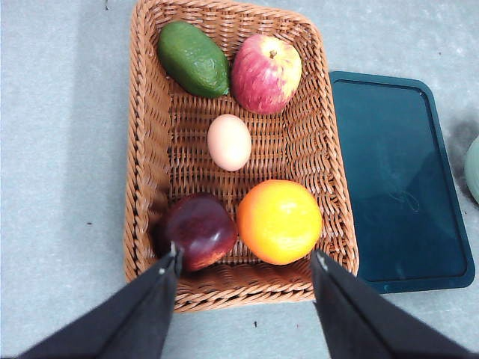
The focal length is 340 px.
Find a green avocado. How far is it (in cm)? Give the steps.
Location: (193, 59)
Opposite edges: (176, 81), (212, 41)
Apparent size = sqrt((212 - 176)**2 + (81 - 41)**2) = 54 px
Real size ~ 5.4 cm
Depth = focal length * real size / apparent size = 340 * 5.4 / 54 = 34.0 cm
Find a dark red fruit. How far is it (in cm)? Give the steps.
Location: (198, 231)
Opposite edges: (158, 256), (226, 212)
Apparent size = sqrt((226 - 158)**2 + (256 - 212)**2) = 81 px
Real size ~ 6.9 cm
Depth = focal length * real size / apparent size = 340 * 6.9 / 81 = 29.0 cm
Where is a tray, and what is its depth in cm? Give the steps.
Location: (397, 180)
Opposite edges: (389, 77), (419, 290)
Apparent size = sqrt((419 - 389)**2 + (290 - 77)**2) = 215 px
Real size ~ 27.3 cm
Depth = focal length * real size / apparent size = 340 * 27.3 / 215 = 43.2 cm
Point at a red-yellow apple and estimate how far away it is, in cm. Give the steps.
Location: (267, 72)
Opposite edges: (254, 112), (276, 38)
Apparent size = sqrt((276 - 254)**2 + (112 - 38)**2) = 77 px
Real size ~ 7.6 cm
Depth = focal length * real size / apparent size = 340 * 7.6 / 77 = 33.6 cm
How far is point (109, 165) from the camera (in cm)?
33.8
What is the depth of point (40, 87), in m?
0.344
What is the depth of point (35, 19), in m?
0.365
